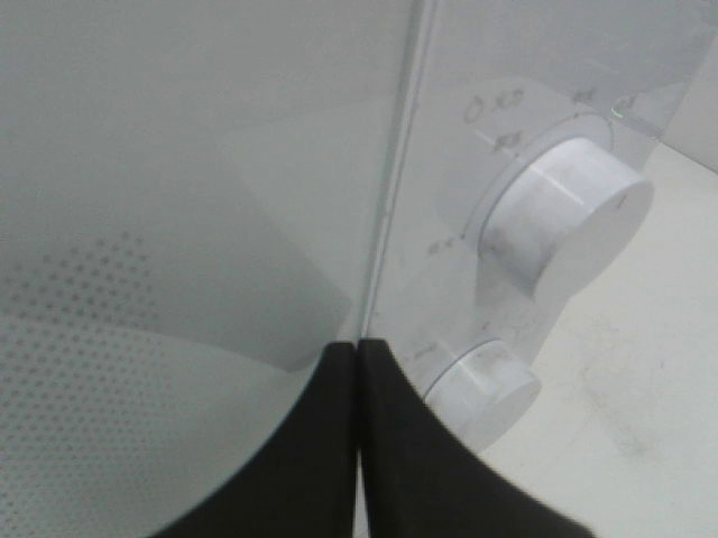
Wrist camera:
1. Point (579, 300) and point (519, 336): which one is nearer to the camera?
point (519, 336)
2. Point (680, 372) and point (414, 200): which one is nearer to the camera?
point (414, 200)
3. Point (626, 361) and point (597, 146): which one is nearer to the camera?
point (597, 146)
